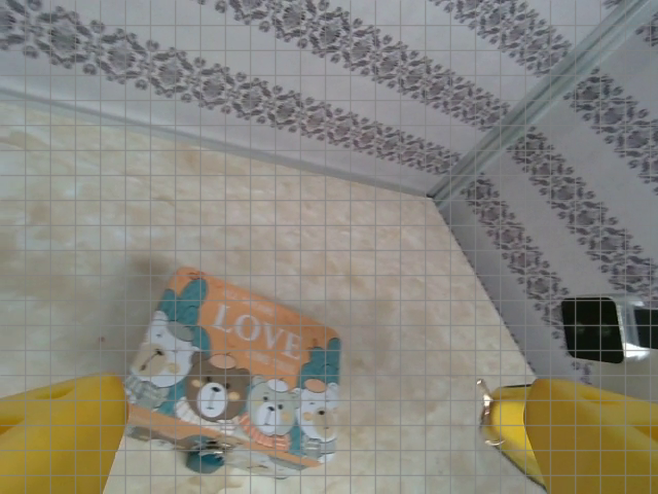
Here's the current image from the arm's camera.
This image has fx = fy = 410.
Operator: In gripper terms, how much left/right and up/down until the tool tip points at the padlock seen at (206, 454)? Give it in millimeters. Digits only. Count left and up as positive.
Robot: (93, -211)
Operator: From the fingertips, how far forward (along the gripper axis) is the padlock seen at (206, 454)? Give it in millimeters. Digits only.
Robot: 144
